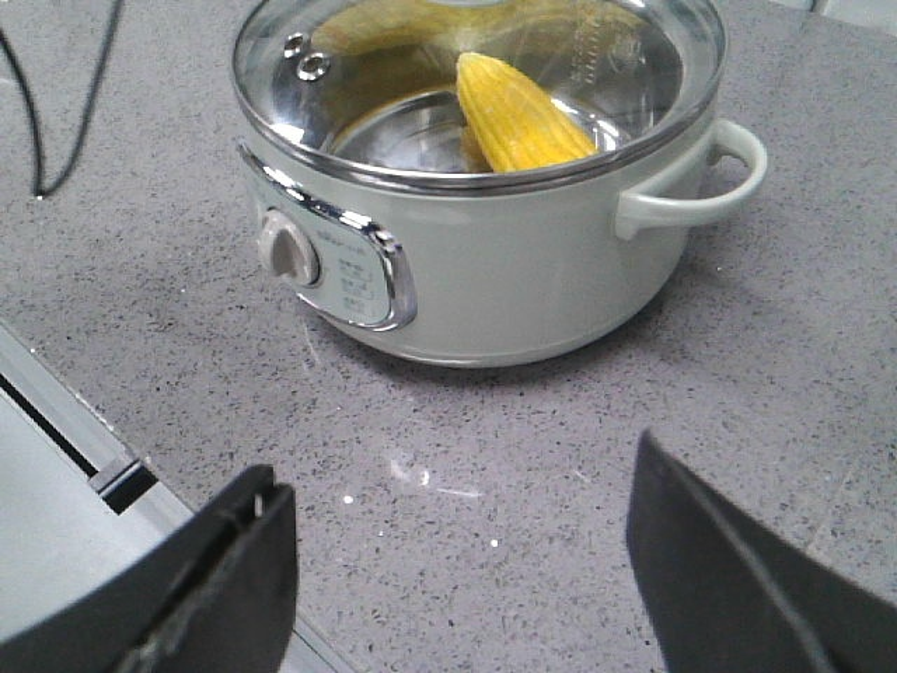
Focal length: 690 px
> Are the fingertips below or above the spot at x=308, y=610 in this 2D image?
In the 2D image, the fingertips are above the spot at x=308, y=610.
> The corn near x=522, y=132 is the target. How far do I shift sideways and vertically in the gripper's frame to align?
Go 36 mm to the right and 36 mm up.
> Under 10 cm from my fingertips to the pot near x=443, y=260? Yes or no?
No.
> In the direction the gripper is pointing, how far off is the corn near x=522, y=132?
278 mm in the pointing direction.
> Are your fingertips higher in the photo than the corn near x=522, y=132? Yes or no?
No.
